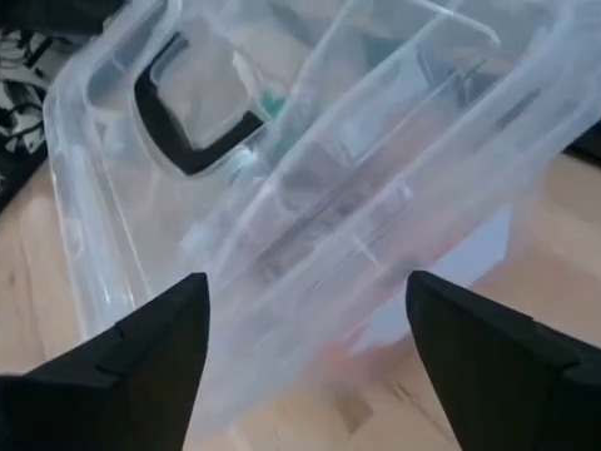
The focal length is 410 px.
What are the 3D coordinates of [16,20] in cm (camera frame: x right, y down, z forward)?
(-18.9, -13.6, 25.5)

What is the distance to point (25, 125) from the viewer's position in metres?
0.585

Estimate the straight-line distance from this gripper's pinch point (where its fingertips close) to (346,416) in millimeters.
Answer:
167

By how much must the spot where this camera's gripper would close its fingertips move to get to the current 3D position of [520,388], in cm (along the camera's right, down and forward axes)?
(3.3, 0.8, -4.2)

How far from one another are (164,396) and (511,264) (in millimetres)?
224

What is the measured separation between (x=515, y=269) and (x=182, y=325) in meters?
0.216

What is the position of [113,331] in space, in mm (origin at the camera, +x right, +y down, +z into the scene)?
(-33, 18, 68)

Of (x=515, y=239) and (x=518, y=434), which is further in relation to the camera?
(x=515, y=239)

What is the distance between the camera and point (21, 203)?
0.562 m

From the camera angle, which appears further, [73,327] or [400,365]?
[73,327]

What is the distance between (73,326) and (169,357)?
391 mm

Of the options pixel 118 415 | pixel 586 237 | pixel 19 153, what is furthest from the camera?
pixel 19 153

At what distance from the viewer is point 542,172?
0.840 ft

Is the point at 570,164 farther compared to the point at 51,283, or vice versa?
the point at 51,283

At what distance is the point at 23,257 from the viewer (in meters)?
0.497

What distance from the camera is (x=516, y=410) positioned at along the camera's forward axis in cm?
6.9

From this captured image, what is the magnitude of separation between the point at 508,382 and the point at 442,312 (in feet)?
0.069

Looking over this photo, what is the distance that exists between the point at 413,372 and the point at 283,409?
0.285 ft

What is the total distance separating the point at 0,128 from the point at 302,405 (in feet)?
1.905

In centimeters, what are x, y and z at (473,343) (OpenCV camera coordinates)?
(3.3, 2.2, 7.9)

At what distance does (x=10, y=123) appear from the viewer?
56.7cm

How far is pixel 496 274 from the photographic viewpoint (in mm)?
243

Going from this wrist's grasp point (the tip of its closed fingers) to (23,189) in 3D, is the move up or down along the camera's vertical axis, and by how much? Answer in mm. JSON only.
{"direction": "up", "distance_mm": 71}

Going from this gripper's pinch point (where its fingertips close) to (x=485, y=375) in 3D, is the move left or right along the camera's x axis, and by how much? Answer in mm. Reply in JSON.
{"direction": "right", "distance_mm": 31}

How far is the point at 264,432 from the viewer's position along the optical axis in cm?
26.2

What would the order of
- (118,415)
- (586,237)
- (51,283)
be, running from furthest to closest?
1. (51,283)
2. (586,237)
3. (118,415)

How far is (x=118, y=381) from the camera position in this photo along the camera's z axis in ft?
0.178
